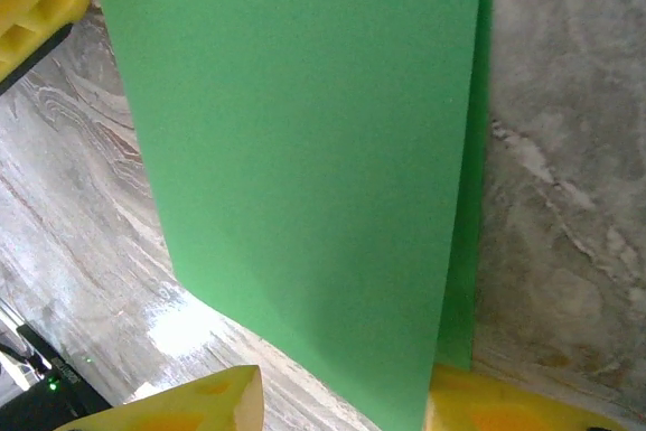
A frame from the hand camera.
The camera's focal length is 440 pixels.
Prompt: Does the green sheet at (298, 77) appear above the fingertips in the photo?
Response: Yes.

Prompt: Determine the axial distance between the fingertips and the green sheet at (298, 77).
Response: About 1.6 centimeters.

